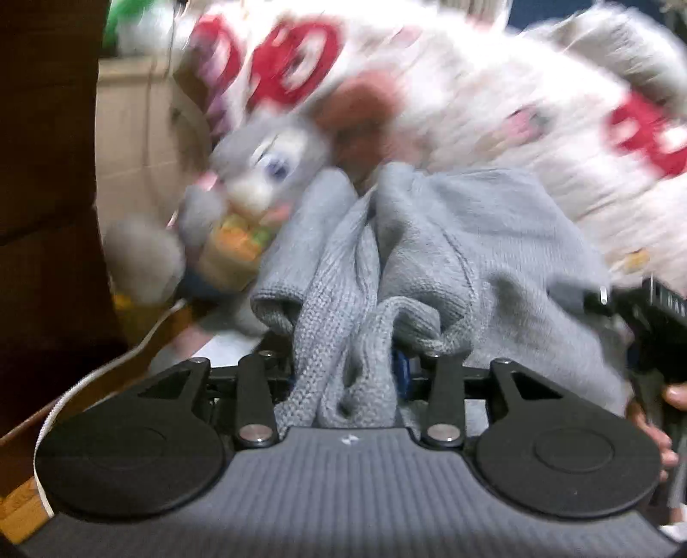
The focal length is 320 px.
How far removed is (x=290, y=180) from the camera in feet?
1.457

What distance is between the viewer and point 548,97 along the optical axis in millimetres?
371

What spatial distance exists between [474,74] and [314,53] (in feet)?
0.905

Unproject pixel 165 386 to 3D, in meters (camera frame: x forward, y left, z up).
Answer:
(0.080, 0.054, -0.035)

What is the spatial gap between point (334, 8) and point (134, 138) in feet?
1.478

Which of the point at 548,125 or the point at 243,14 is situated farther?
the point at 243,14

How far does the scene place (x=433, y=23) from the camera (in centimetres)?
42.4

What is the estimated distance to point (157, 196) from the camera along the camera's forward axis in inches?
19.03

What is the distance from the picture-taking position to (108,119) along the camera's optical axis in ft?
1.193

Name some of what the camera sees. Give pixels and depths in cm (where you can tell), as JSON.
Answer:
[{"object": "grey plush rabbit", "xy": [253, 180], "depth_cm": 42.8}, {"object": "grey knit sweater", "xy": [430, 258]}]

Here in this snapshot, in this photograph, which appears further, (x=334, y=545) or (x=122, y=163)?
(x=122, y=163)

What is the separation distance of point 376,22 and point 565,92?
1.152 feet

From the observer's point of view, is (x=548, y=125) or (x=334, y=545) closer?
(x=334, y=545)

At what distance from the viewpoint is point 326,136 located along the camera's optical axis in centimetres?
45.9

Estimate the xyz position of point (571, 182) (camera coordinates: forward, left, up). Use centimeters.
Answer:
(38.0, -33.7, 13.0)

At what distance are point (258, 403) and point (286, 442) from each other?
17 mm

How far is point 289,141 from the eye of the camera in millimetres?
434

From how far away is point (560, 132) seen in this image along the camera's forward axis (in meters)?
0.372
